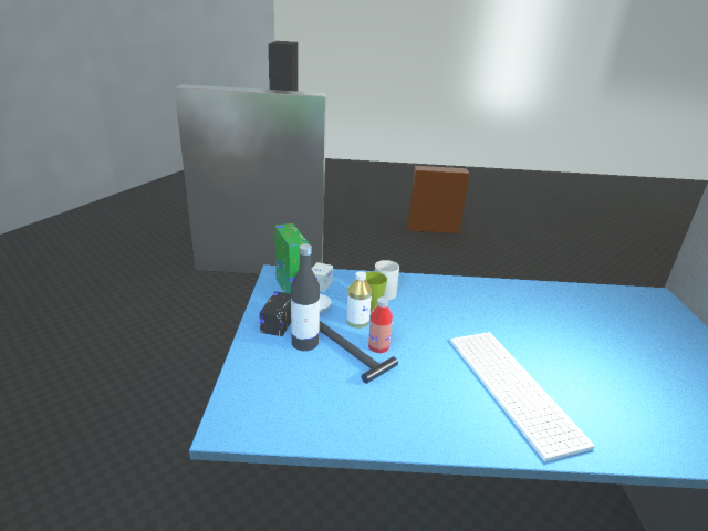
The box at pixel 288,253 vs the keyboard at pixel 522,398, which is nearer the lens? The keyboard sits closer.
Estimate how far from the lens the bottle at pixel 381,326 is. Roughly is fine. The camera is 131 cm from the bottle at pixel 381,326.
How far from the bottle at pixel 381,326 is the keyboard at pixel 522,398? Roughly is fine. Approximately 39 cm.
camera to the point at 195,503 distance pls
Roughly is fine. Around 180 cm.
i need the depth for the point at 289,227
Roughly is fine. It's about 157 cm away.
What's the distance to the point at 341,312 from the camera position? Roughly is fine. The point at 341,312 sits about 152 cm away.
